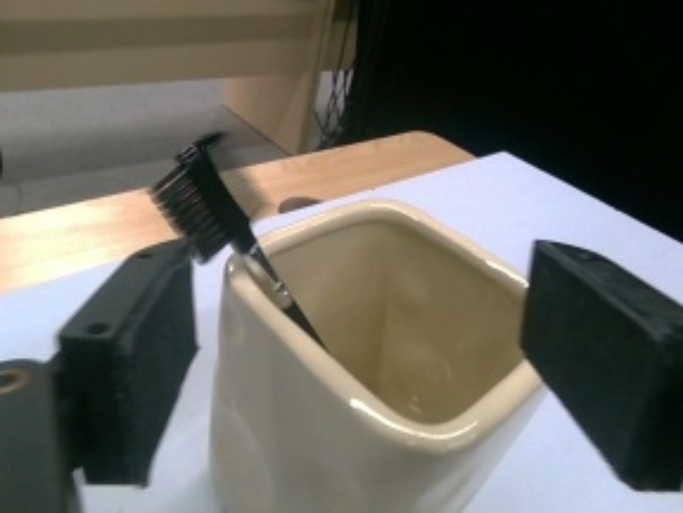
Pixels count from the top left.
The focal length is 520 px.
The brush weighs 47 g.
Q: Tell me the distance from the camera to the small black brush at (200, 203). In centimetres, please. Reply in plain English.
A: It's roughly 10.9 centimetres from the lens.
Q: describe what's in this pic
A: A black brush leans in a cream squarish cup on a white sheet over a wooden desk, with dark gripper fingers on both sides.
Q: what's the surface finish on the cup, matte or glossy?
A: smooth and glossy
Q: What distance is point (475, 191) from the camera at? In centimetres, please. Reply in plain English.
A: Roughly 45.7 centimetres.
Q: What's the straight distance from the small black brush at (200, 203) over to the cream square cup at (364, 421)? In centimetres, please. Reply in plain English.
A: Looks like 5.8 centimetres.
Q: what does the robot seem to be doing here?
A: It seems to be putting a brush into the cup or taking it out.
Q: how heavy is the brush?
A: The brush weighs 47 g.
